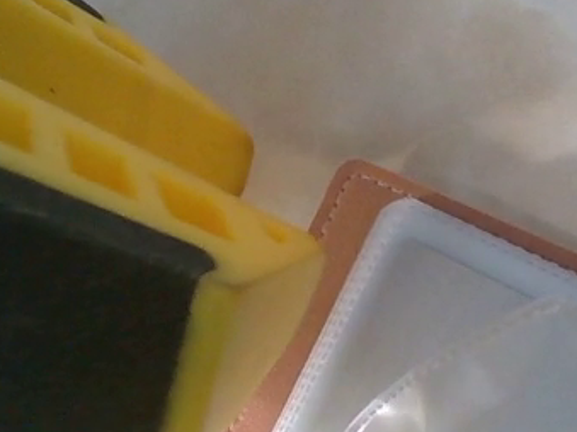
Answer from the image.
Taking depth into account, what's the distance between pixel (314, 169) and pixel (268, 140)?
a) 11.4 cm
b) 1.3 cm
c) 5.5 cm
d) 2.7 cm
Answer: b) 1.3 cm
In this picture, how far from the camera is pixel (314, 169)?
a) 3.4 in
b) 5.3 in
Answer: b) 5.3 in
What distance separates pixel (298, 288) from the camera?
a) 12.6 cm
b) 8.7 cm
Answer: b) 8.7 cm
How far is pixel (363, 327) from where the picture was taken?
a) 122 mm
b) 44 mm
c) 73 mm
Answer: a) 122 mm
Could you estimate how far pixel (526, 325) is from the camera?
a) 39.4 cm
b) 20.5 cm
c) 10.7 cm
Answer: c) 10.7 cm
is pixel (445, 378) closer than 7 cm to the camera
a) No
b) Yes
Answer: a) No
